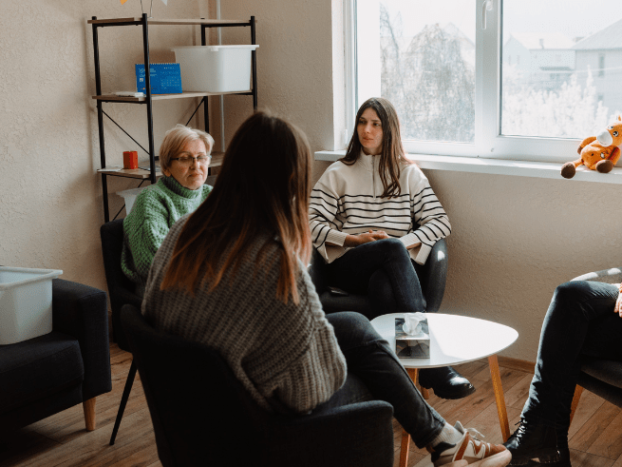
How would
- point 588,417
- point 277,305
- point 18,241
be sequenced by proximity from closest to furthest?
point 277,305, point 588,417, point 18,241

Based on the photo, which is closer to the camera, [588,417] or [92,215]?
[588,417]

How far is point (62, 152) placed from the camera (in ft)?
11.8

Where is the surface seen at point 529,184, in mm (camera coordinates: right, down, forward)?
(933, -211, 3261)

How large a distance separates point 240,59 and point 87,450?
1997 mm

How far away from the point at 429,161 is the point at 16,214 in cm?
186

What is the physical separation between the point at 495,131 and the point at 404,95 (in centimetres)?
53

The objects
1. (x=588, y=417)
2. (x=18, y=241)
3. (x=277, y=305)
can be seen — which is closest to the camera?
(x=277, y=305)

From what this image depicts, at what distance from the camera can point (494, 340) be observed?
246cm

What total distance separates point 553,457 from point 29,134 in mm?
2524

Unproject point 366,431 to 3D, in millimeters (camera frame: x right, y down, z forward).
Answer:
(123, 441, 1713)

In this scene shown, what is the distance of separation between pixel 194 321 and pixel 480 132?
2.25m

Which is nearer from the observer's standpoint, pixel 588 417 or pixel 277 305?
pixel 277 305

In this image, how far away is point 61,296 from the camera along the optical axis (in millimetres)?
2806

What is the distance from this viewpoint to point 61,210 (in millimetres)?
3618

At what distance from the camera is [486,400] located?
3081 mm

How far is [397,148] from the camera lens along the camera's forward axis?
11.3 ft

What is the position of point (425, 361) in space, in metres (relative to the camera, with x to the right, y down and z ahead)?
(0.35, 0.38, 2.30)

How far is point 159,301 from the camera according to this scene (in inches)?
67.6

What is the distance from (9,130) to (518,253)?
2.27 m

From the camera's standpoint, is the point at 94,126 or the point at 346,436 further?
the point at 94,126

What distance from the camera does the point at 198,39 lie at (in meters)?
4.16

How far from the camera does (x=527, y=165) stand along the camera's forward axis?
10.9ft
